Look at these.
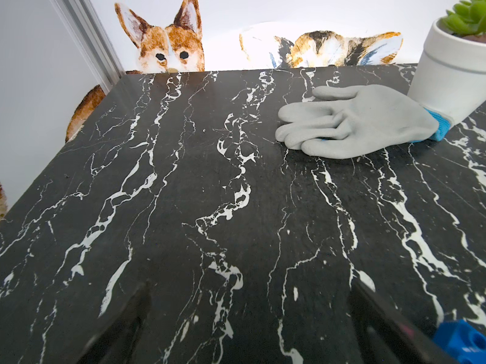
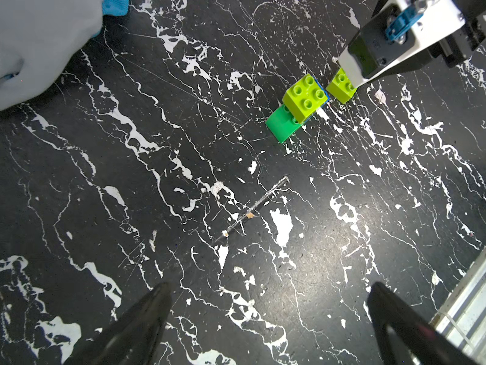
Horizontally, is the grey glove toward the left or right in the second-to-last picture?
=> Right
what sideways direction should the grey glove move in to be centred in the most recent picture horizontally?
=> Right
